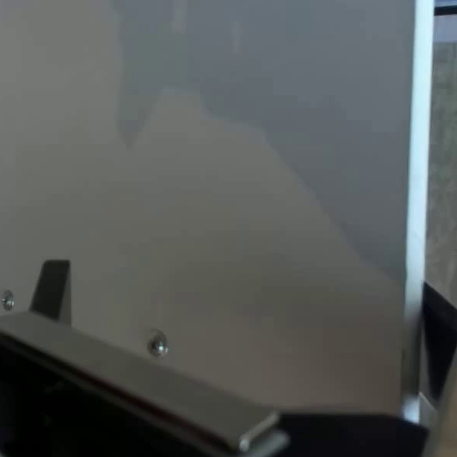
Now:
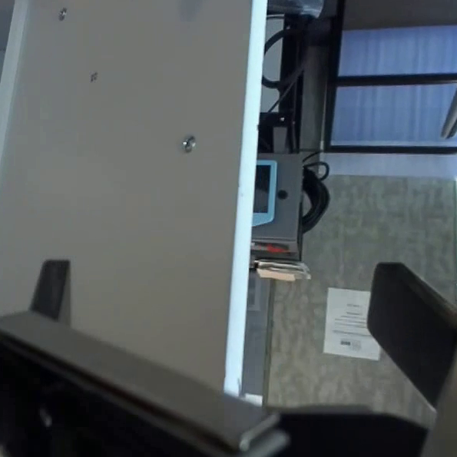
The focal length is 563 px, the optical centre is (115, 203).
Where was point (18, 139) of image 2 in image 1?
out of view
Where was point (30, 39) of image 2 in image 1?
out of view
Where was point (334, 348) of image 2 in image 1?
hidden
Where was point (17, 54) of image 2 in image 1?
out of view
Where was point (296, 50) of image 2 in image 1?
out of view
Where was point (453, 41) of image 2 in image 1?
out of view
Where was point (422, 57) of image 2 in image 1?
out of view
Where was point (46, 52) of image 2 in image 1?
out of view
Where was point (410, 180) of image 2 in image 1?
out of view
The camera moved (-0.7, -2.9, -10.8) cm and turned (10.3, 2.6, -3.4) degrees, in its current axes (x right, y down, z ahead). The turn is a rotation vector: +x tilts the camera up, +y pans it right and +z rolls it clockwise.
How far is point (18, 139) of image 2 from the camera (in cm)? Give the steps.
Same point in image 1: out of view, so can't triangulate
Depth ≈ 43.4 cm
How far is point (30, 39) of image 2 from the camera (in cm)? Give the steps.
Same point in image 1: out of view, so can't triangulate
Depth ≈ 45.6 cm
